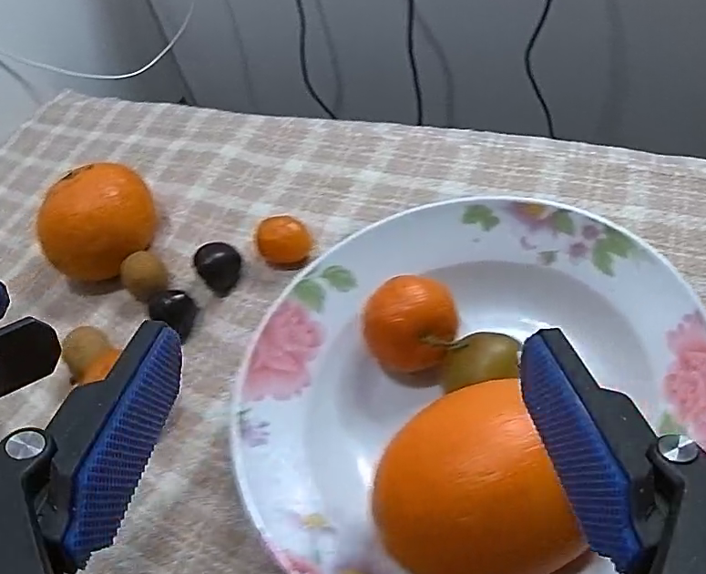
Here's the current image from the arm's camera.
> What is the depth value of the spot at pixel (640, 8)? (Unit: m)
0.359 meters
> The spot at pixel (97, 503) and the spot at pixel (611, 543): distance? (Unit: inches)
3.0 inches
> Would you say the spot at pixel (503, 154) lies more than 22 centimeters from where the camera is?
Yes
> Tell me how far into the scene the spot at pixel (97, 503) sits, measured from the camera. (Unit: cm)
7.4 centimeters
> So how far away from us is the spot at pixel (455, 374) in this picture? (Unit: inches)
7.8 inches
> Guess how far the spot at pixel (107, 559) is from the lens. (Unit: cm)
20.1 centimeters
